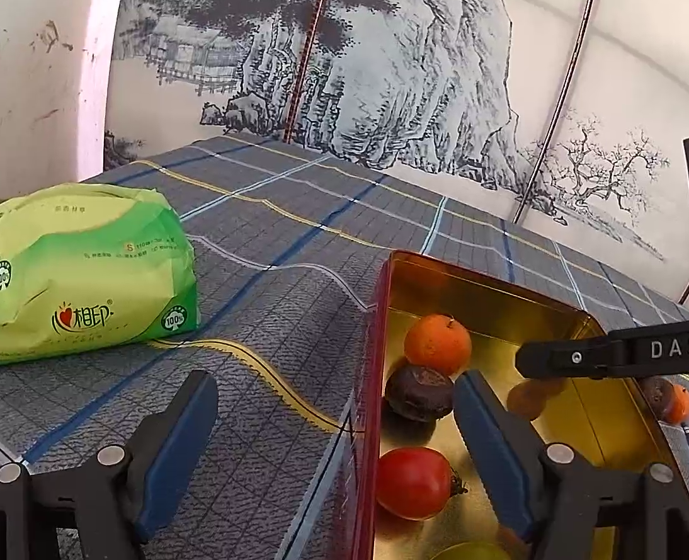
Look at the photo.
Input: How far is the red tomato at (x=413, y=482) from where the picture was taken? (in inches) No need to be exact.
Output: 5
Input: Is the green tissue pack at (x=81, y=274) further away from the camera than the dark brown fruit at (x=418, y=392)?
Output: no
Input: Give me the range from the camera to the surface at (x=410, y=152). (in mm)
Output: 712
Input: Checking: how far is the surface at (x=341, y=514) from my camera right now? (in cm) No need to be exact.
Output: 14
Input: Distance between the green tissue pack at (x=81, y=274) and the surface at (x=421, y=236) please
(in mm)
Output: 354
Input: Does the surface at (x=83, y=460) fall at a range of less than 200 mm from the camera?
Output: yes
